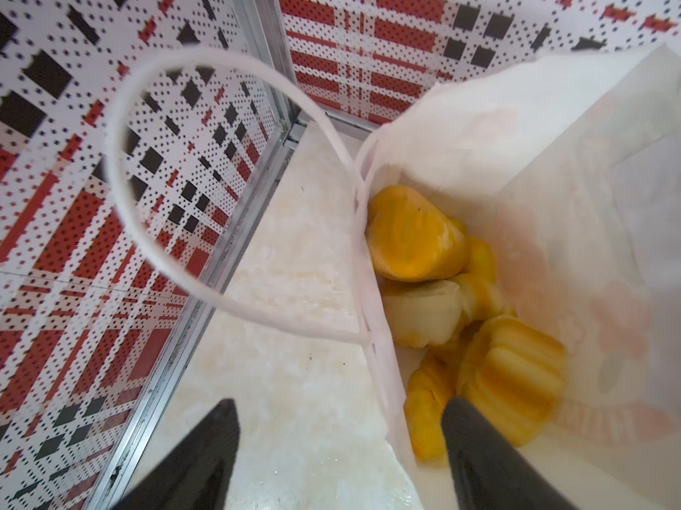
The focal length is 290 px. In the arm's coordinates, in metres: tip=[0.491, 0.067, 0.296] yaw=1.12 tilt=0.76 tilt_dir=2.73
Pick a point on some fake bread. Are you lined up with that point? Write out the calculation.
Fake bread: pixel (414, 238)
Where the gripper would land, going straight down: (346, 363)
Error right in the image: about 0.045 m
Error up in the image: about 0.081 m
Image right, in the arm's axes = (cos(yaw), sin(yaw)) = (cos(1.12), sin(1.12)) = (0.436, 0.900)
Image up, in the arm's axes = (-sin(yaw), cos(yaw)) = (-0.900, 0.436)
Move = error right * image right + error up * image up = 0.045 * (0.436, 0.900) + 0.081 * (-0.900, 0.436) = (-0.053, 0.076) m
Goal = tip + move = (0.491, 0.067) + (-0.053, 0.076) = (0.438, 0.143) m
Distance to move = sqrt((-0.053)^2 + 0.076^2) = 0.093 m
Lined up (within 0.02 m)? 0.093 >= 0.02, so no
